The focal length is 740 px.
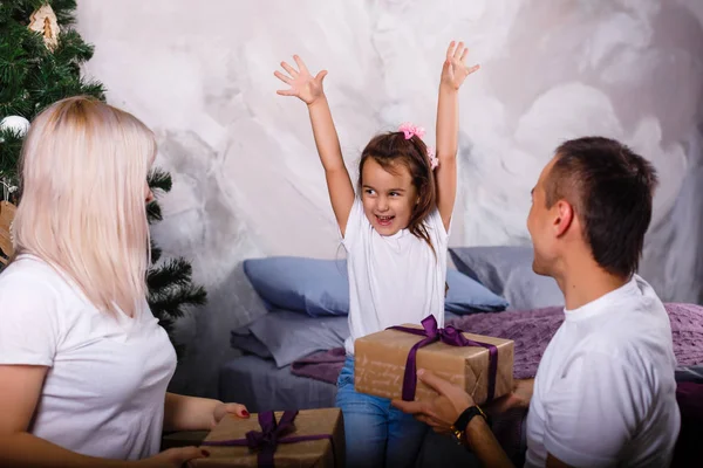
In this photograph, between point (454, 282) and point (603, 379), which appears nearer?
point (603, 379)

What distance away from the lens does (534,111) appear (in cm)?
404

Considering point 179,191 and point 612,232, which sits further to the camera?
point 179,191

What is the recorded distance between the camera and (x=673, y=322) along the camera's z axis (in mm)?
2666

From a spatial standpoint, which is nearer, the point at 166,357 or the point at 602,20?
the point at 166,357

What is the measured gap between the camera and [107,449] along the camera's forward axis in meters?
1.33

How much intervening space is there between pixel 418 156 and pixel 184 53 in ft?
5.37

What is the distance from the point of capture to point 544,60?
13.3 feet

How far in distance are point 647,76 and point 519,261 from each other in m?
1.58

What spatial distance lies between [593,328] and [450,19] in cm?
291

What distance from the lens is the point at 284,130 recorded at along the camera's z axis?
3447 mm

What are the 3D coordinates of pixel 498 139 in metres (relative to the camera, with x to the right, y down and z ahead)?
(0.78, -0.50, 3.96)

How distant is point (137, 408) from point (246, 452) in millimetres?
267

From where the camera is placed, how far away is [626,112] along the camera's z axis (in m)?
4.28

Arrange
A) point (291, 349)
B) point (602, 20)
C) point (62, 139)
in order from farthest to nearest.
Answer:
point (602, 20)
point (291, 349)
point (62, 139)

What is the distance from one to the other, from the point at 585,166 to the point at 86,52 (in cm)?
212

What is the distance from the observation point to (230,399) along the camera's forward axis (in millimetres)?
2867

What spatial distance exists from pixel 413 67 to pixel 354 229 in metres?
1.88

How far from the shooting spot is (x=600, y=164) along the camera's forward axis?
3.87 ft

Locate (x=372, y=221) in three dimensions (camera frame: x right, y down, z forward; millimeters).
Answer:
(56, -34, 2029)

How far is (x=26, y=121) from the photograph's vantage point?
2.26 m

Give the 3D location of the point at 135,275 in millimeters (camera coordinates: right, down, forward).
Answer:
(-406, 78, 1396)

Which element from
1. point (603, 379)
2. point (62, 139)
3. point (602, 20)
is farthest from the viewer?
point (602, 20)
